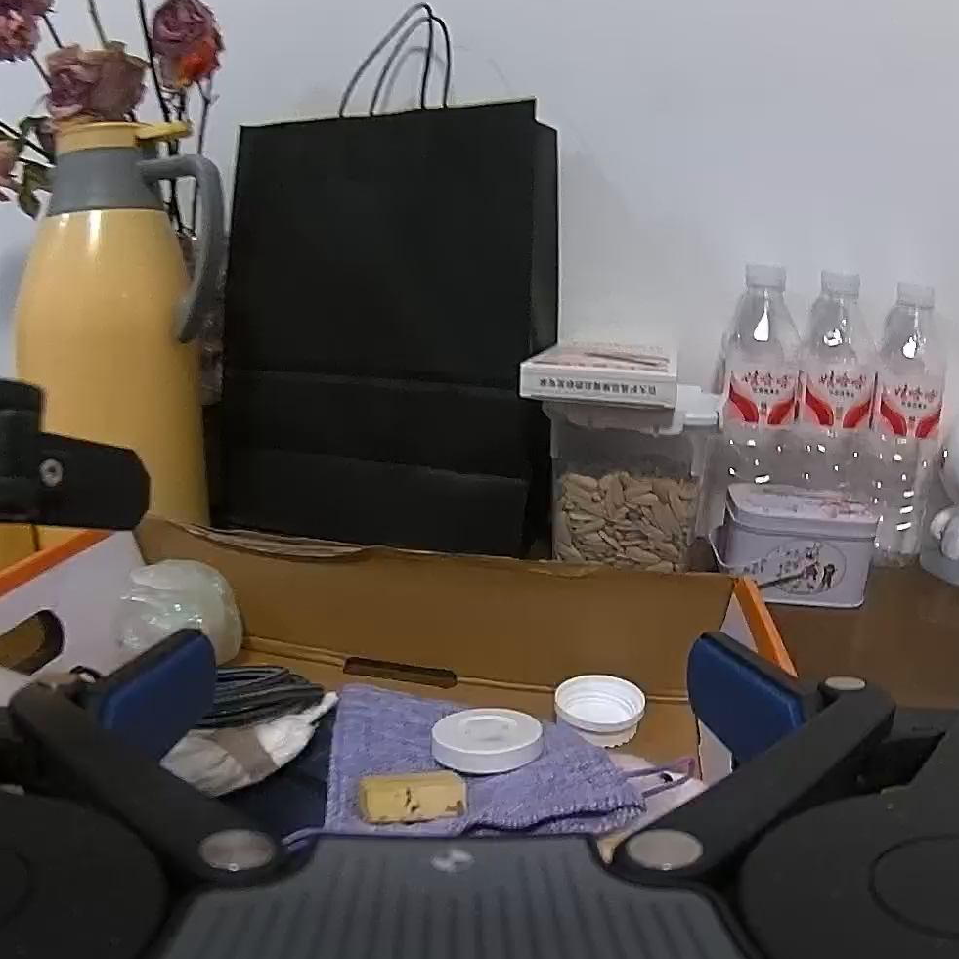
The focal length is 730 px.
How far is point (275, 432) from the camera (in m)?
0.56
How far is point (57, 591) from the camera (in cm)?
30.9
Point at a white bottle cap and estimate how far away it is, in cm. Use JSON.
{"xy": [471, 741], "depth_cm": 22.9}
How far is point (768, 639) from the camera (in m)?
0.24
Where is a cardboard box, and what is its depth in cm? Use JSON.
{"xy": [444, 626], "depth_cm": 34.9}
